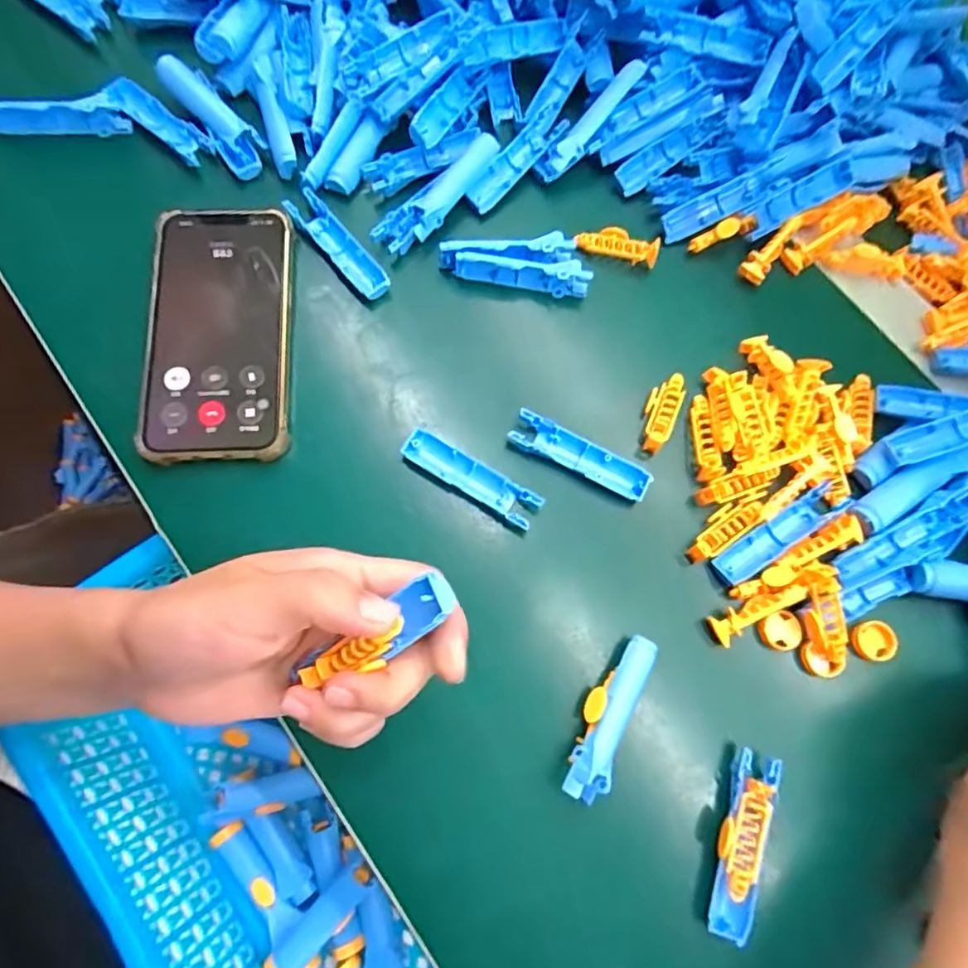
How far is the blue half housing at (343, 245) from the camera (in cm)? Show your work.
Opposite edges: (285, 200), (377, 300)
Actual size across the line of sight ≈ 7.8 cm
Size in the image = √((377 − 285)² + (300 − 200)²) = 136 px
Focal length ≈ 600 px
Distance from the camera = focal length × actual size / size in the image = 600 × 7.8 / 136 = 34.4 cm
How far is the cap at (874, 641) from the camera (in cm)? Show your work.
Opposite edges: (849, 641), (898, 641)
Actual size across the line of sight ≈ 2.5 cm
Size in the image = 898 − 849 = 49 px
Distance from the camera = focal length × actual size / size in the image = 600 × 2.5 / 49 = 30.6 cm
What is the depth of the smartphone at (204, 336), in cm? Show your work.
Opposite edges: (215, 210), (209, 461)
Actual size across the line of sight ≈ 13.6 cm
Size in the image = √((215 − 209)² + (461 − 210)²) = 251 px
Distance from the camera = focal length × actual size / size in the image = 600 × 13.6 / 251 = 32.5 cm
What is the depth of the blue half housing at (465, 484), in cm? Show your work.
Opposite edges: (401, 447), (530, 524)
Actual size across the line of sight ≈ 7.8 cm
Size in the image = √((530 − 401)² + (524 − 447)²) = 150 px
Distance from the camera = focal length × actual size / size in the image = 600 × 7.8 / 150 = 31.2 cm
